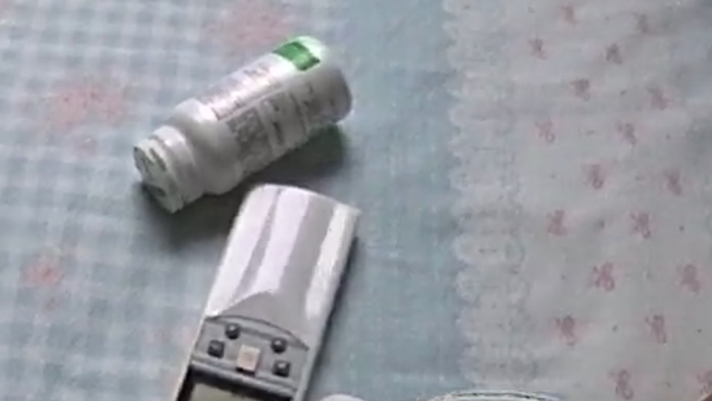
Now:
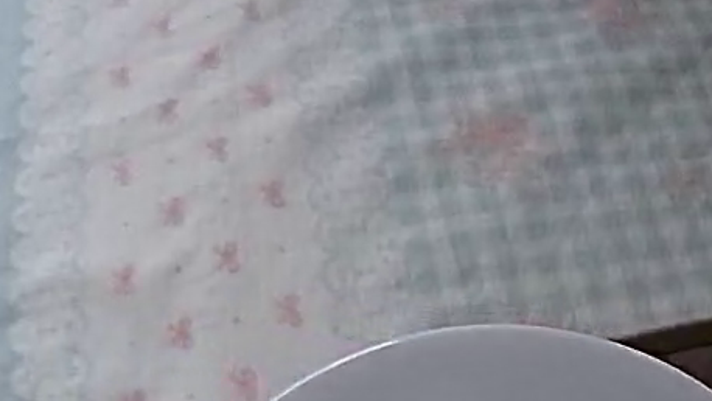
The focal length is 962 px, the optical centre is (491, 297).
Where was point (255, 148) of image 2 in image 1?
[657, 141]
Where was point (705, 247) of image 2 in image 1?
out of view
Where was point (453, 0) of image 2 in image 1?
out of view
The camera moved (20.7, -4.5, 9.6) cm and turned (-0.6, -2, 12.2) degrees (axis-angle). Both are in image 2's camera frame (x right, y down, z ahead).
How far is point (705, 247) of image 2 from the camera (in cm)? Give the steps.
In image 1: out of view, so can't triangulate
Estimated depth ≈ 44.7 cm
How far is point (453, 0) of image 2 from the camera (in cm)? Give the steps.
In image 1: out of view, so can't triangulate
Estimated depth ≈ 51.0 cm
